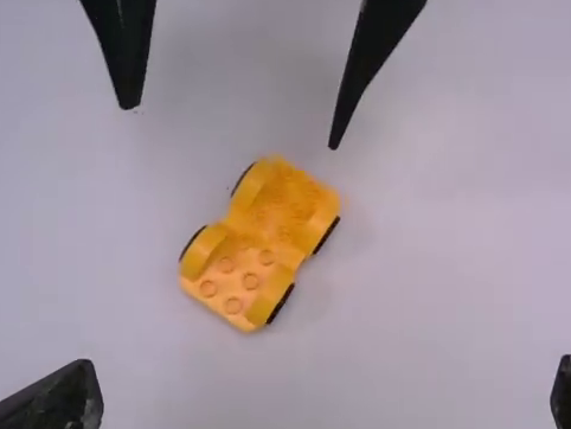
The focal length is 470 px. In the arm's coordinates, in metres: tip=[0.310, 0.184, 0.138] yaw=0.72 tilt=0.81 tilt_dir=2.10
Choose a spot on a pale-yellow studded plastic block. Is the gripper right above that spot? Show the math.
Pale-yellow studded plastic block: pixel (243, 261)
Spot straight below the gripper: (268, 380)
Error right in the picture ≈ -0.018 m
Error up in the picture ≈ 0.061 m
Picture right, in the arm's axes = (cos(yaw), sin(yaw)) = (cos(0.72), sin(0.72)) = (0.752, 0.659)
Picture up, in the arm's axes = (-sin(yaw), cos(yaw)) = (-0.659, 0.752)
Move = error right · picture right + error up · picture up = -0.018 · (0.752, 0.659) + 0.061 · (-0.659, 0.752) = (-0.054, 0.034) m
Goal = tip + move = (0.310, 0.184) + (-0.054, 0.034) = (0.256, 0.218) m
Length of the move = √((-0.054)² + 0.034²) = 0.064 m
Lined up (within 0.02 m)? 0.064 ≥ 0.02, so no
